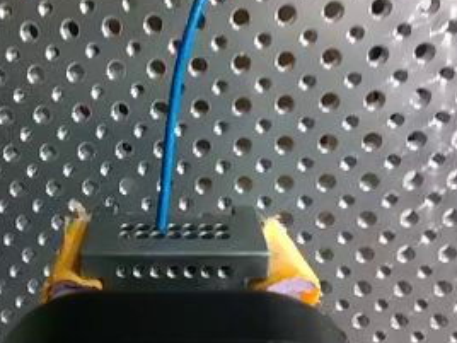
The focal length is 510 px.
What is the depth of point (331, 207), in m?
0.259
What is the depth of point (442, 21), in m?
0.224
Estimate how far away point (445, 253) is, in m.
0.261
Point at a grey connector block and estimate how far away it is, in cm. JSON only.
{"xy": [207, 255], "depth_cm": 10.7}
